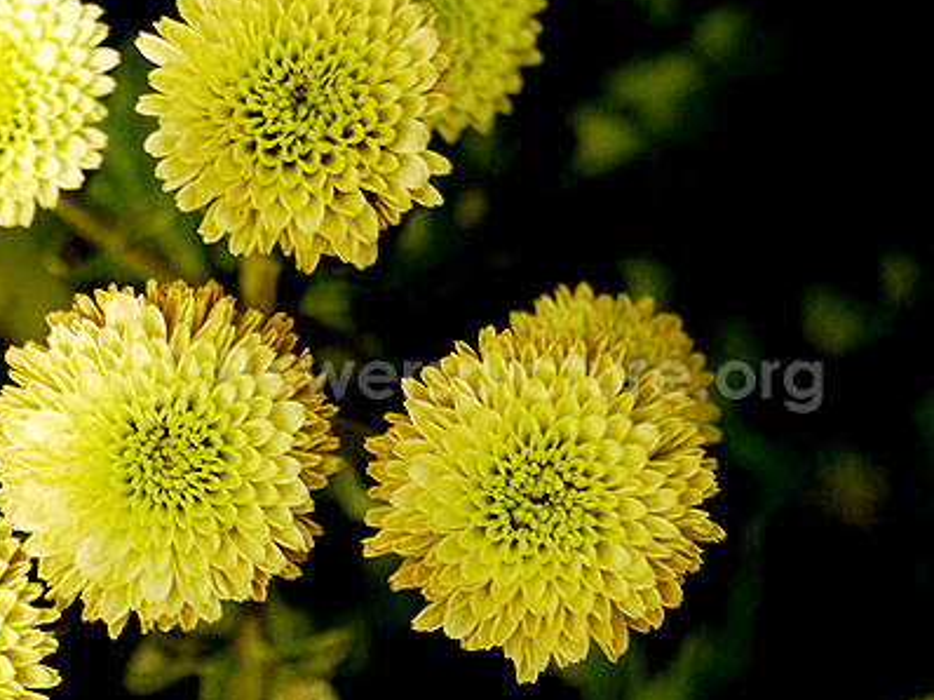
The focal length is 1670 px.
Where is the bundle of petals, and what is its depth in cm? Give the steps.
Pixel: (540, 494)
Edge pixels: (367, 442), (714, 541)
Span in pixels = √((714 - 367)² + (541 - 442)²) = 361 px
Real span ≈ 4.0 cm
Distance from the camera = focal length × real span / span in pixels = 1670 × 4.0 / 361 = 18.5 cm
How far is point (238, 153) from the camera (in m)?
0.187
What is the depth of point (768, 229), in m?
0.269
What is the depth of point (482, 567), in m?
0.184
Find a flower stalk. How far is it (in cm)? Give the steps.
Pixel: (113, 240)
Edge pixels: (57, 205), (177, 278)
Span in pixels = √((177 - 57)² + (278 - 205)²) = 140 px
Real span ≈ 1.8 cm
Distance from the camera = focal length × real span / span in pixels = 1670 × 1.8 / 140 = 21.5 cm
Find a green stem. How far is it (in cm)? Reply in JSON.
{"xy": [252, 691], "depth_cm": 21.4}
